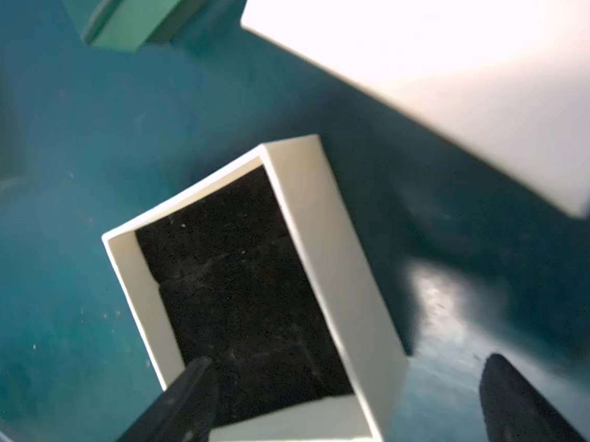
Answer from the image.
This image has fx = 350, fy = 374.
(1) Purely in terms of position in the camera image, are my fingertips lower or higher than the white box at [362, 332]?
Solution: lower
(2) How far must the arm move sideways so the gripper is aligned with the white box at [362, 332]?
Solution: right 0.7 cm
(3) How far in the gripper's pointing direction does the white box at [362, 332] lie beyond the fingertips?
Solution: 1.3 cm
